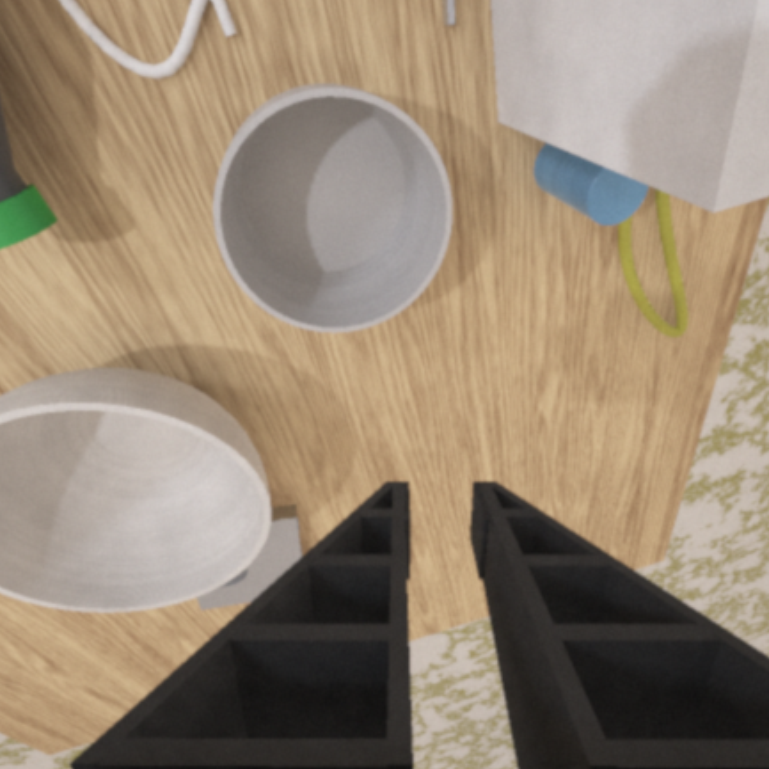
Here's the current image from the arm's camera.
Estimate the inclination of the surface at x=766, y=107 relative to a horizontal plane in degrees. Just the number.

0

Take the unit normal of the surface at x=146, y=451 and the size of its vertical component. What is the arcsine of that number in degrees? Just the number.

87

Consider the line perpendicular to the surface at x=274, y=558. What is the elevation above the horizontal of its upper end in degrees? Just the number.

90

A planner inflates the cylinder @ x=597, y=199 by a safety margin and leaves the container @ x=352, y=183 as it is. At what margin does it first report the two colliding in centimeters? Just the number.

5.8

